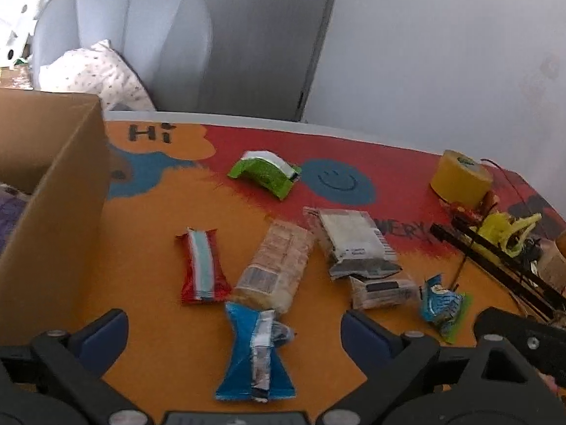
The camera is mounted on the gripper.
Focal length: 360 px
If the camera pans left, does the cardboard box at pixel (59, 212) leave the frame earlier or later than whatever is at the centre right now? later
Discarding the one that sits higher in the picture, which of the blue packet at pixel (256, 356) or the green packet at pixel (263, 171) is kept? the blue packet
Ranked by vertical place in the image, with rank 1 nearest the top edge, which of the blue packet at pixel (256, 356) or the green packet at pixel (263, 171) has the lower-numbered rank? the green packet
